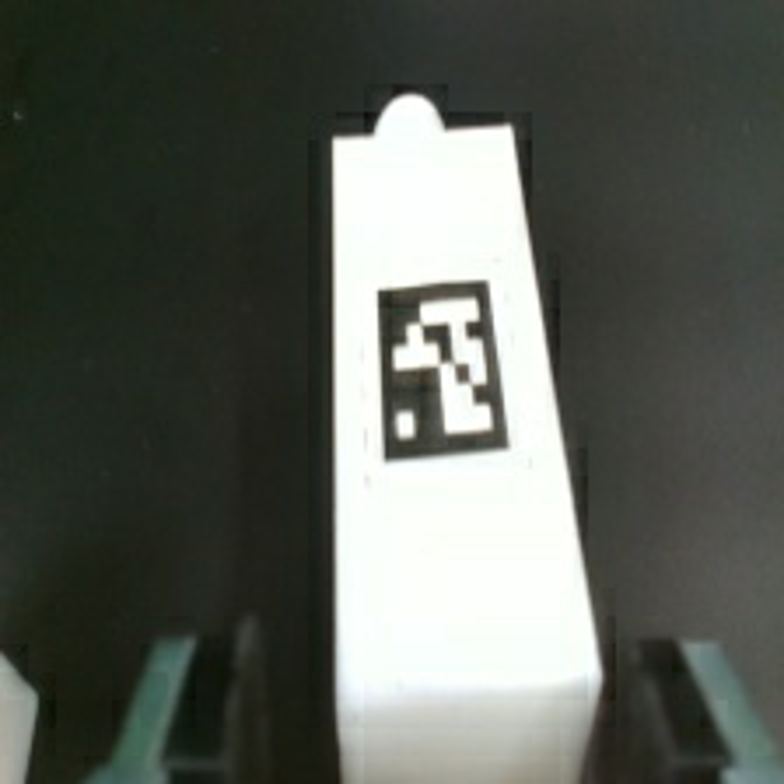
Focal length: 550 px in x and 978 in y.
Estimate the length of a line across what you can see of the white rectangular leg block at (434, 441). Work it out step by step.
Actual size ≈ 3.4 cm
Edges: (338, 442), (558, 440)
Size in the image = sqrt((558 - 338)^2 + (442 - 440)^2) = 220 px
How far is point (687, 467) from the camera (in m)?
0.123
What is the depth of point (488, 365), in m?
0.089
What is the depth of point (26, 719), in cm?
10.1
